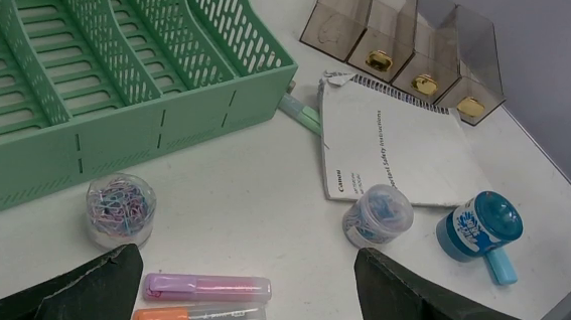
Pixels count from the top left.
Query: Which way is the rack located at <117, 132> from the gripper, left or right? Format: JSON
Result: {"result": "left"}
